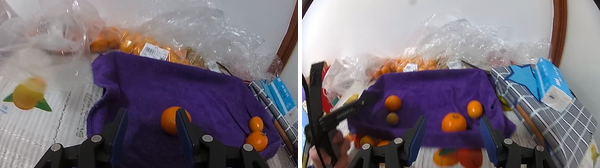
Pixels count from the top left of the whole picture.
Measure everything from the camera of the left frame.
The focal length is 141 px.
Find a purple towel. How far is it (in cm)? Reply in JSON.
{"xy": [176, 87], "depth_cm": 26.6}
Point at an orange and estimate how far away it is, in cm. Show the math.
Pixel: (170, 120)
Edges: (167, 133), (171, 106)
Span in the image = √((171 - 167)² + (133 - 106)²) = 27 px
Actual span ≈ 3.4 cm
Distance from the camera = focal length · actual span / span in the image = 141 · 3.4 / 27 = 17.8 cm
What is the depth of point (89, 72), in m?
0.229
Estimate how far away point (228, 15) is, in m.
0.376
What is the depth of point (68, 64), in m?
0.222
